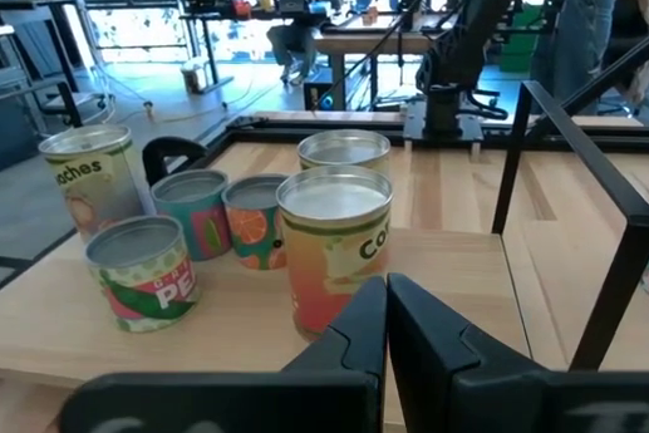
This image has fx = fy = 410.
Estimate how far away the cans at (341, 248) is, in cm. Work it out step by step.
Physical size ≈ 5.8 cm
Edges: (286, 256), (386, 243)
Size in pixels = √((386 − 286)² + (256 − 243)²) = 101 px
Depth = focal length × physical size / size in pixels = 410 × 5.8 / 101 = 23.5 cm
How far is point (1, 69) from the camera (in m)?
2.822
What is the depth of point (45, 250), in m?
1.849
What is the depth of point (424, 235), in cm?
37.4
